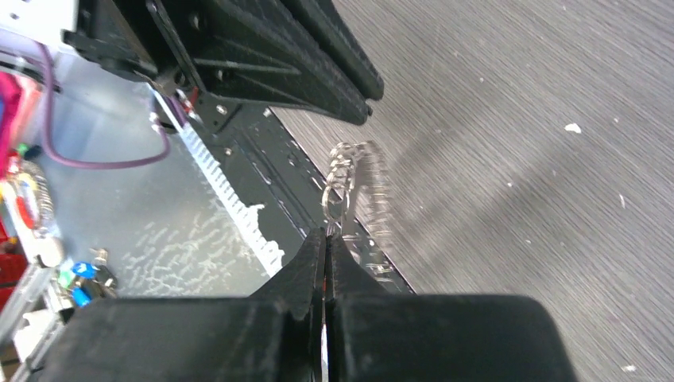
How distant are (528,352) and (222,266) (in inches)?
17.33

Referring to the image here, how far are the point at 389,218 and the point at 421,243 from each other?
0.039 metres

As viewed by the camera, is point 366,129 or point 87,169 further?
point 87,169

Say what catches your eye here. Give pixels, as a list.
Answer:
- rings (341, 179)

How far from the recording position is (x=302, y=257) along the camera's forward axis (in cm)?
10.6

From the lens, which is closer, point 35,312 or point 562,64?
point 562,64

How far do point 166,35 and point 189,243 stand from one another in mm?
371

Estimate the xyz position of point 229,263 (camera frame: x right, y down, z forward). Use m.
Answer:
(-0.130, 0.086, 0.431)

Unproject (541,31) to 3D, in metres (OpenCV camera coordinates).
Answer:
(0.172, -0.135, 0.280)

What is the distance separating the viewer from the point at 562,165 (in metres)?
0.273

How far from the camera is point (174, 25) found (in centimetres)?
12.9

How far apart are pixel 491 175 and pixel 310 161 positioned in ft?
0.604

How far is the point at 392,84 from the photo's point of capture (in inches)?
13.32

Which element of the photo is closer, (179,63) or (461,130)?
(179,63)

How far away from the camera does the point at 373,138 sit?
1.138 ft

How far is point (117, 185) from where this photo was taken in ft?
1.763

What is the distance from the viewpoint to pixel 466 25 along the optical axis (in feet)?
1.005

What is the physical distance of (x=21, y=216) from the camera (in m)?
0.671
